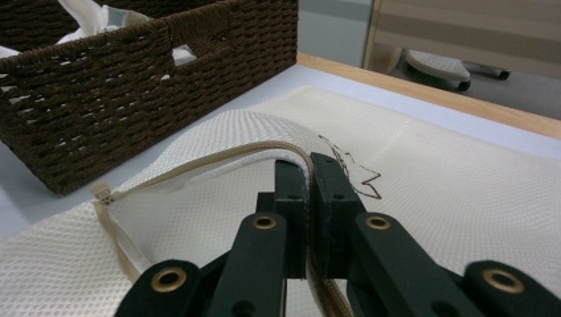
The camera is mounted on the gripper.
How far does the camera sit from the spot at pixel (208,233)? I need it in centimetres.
About 21.9 centimetres.
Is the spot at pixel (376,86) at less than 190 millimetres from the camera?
no
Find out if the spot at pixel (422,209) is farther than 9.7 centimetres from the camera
yes
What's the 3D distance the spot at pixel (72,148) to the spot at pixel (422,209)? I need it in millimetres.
About 299 millimetres apart.
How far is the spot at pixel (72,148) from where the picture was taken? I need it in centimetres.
Roughly 24.4 centimetres from the viewpoint.
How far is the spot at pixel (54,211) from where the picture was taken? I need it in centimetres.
Close to 24.1 centimetres.
